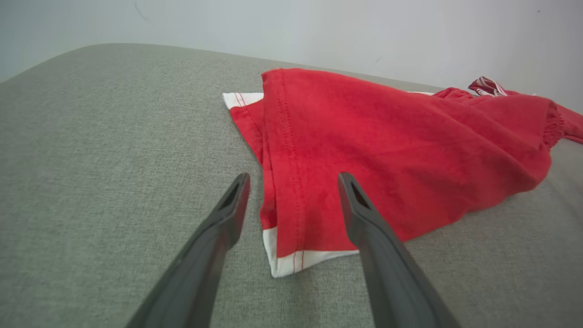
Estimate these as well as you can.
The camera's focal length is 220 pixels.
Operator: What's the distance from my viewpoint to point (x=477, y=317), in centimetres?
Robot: 13.4 cm
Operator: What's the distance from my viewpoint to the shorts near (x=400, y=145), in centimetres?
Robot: 16.9 cm
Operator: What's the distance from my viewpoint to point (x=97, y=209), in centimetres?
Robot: 13.4 cm
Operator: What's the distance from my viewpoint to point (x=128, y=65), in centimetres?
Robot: 27.2 cm
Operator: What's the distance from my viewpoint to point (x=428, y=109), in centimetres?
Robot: 16.8 cm
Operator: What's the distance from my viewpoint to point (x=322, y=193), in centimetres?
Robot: 15.5 cm
